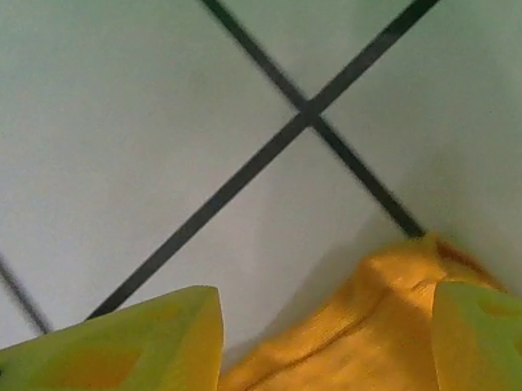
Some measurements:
Aligning the claw with the cloth at <352, 371> in the gripper's frame takes 0.3 inches right and 1.3 inches down.
Measured along the approach axis, the fingertips are short of the cloth at <352, 371> by 0.5 inches.
